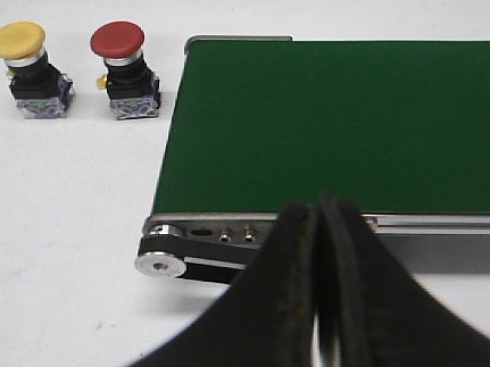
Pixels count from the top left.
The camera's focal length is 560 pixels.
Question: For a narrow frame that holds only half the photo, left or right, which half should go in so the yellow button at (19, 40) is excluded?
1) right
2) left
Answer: 1) right

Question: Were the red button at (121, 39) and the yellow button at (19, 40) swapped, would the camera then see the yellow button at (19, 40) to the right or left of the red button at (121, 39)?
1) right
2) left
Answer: 1) right

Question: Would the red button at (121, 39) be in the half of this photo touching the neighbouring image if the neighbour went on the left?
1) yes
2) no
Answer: 1) yes

